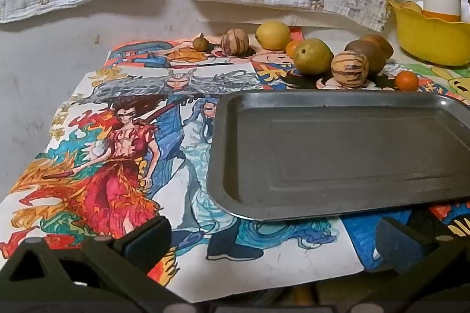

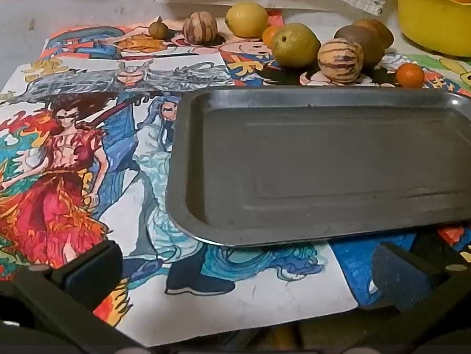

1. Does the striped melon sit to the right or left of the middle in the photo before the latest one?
right
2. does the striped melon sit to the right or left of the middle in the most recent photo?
right
